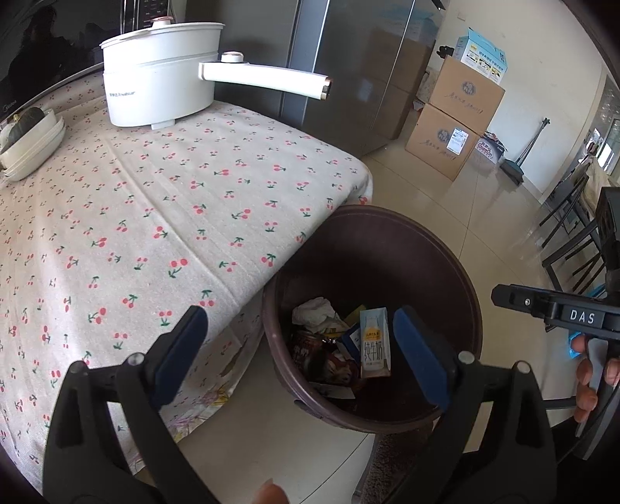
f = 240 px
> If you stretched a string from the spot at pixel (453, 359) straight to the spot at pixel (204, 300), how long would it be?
approx. 5.8 inches
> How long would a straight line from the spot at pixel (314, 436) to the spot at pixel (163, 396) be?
approx. 16.6 inches
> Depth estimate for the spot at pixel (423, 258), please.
approx. 11.9 inches
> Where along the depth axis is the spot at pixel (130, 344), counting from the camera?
approx. 4.6 inches
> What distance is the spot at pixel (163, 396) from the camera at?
approx. 2.4 inches
